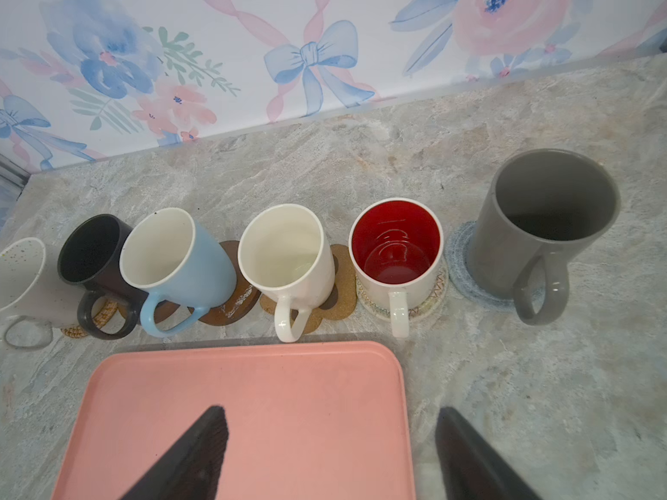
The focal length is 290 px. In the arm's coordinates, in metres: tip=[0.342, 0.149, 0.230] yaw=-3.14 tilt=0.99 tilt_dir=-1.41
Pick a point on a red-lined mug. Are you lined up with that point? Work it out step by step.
Red-lined mug: at (396, 235)
Spot straight below the gripper: (385, 428)
Error right in the image ~ 0.028 m
Error up in the image ~ 0.171 m
Image right, in the arm's axes = (cos(yaw), sin(yaw)) = (cos(-3.14), sin(-3.14)) = (-1.000, -0.002)
Image up, in the arm's axes = (-sin(yaw), cos(yaw)) = (0.002, -1.000)
Move = error right * image right + error up * image up = 0.028 * (-1.000, -0.002) + 0.171 * (0.002, -1.000) = (-0.028, -0.171) m
Goal = tip + move = (0.342, 0.149) + (-0.028, -0.171) = (0.314, -0.022) m
Length of the move = sqrt((-0.028)**2 + (-0.171)**2) = 0.173 m
Lined up (within 0.02 m)? 0.173 >= 0.02, so no
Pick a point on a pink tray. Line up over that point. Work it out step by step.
Pink tray: at (313, 403)
Spot straight below the gripper: (385, 428)
Error right in the image ~ -0.073 m
Error up in the image ~ 0.020 m
Image right, in the arm's axes = (cos(yaw), sin(yaw)) = (cos(-3.14), sin(-3.14)) = (-1.000, -0.002)
Image up, in the arm's axes = (-sin(yaw), cos(yaw)) = (0.002, -1.000)
Move = error right * image right + error up * image up = -0.073 * (-1.000, -0.002) + 0.020 * (0.002, -1.000) = (0.073, -0.020) m
Goal = tip + move = (0.342, 0.149) + (0.073, -0.020) = (0.415, 0.129) m
Length of the move = sqrt(0.073**2 + (-0.020)**2) = 0.076 m
Lined up to begin with (within 0.02 m)? 0.076 >= 0.02, so no
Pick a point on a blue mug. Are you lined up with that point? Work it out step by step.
Blue mug: at (164, 240)
Spot straight below the gripper: (385, 428)
Error right in the image ~ -0.229 m
Error up in the image ~ 0.171 m
Image right, in the arm's axes = (cos(yaw), sin(yaw)) = (cos(-3.14), sin(-3.14)) = (-1.000, -0.002)
Image up, in the arm's axes = (-sin(yaw), cos(yaw)) = (0.002, -1.000)
Move = error right * image right + error up * image up = -0.229 * (-1.000, -0.002) + 0.171 * (0.002, -1.000) = (0.229, -0.171) m
Goal = tip + move = (0.342, 0.149) + (0.229, -0.171) = (0.571, -0.022) m
Length of the move = sqrt(0.229**2 + (-0.171)**2) = 0.286 m
Lined up (within 0.02 m)? 0.286 >= 0.02, so no
